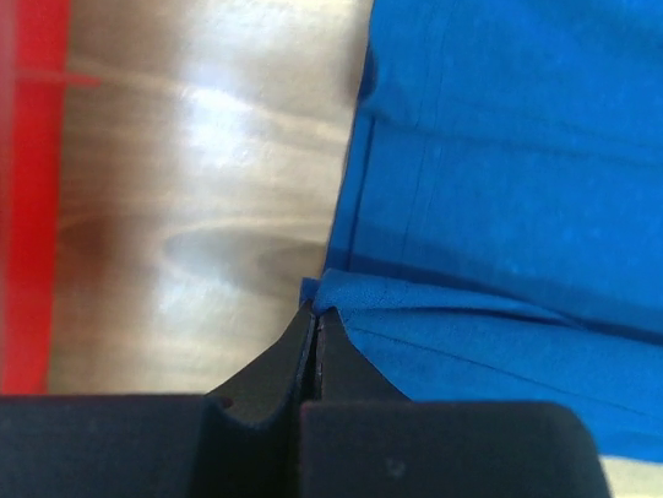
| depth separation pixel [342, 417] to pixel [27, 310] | 113 millimeters. |
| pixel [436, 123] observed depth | 161 millimeters. |
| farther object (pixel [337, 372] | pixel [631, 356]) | Pixel [631, 356]. |
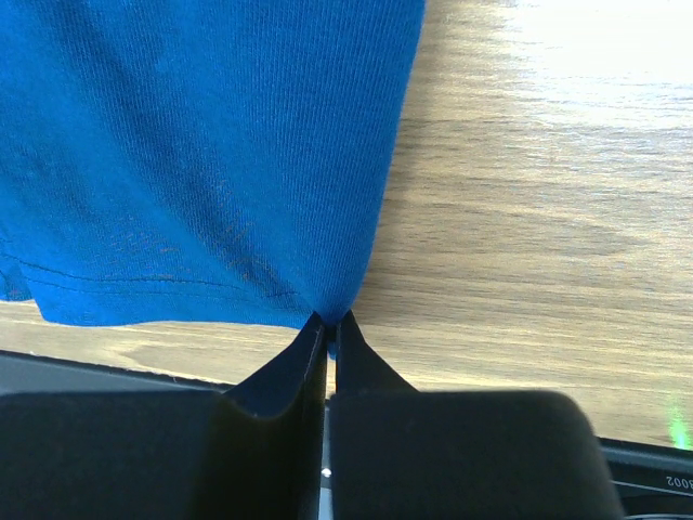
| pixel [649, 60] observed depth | 77 millimeters. |
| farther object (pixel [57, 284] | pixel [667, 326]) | Pixel [57, 284]. |
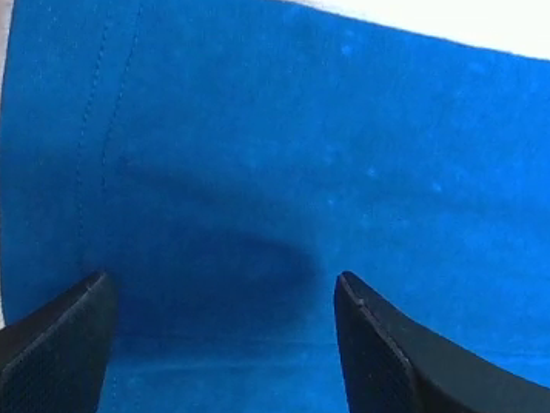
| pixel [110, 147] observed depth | 139 millimeters. |
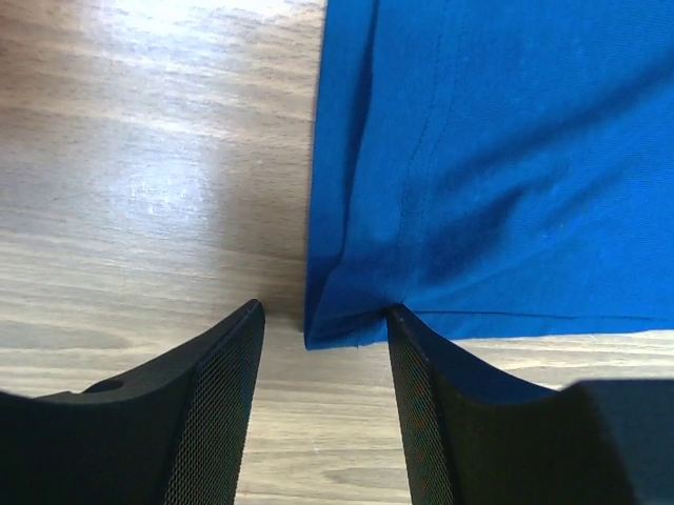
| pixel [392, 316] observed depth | 133 millimeters. |
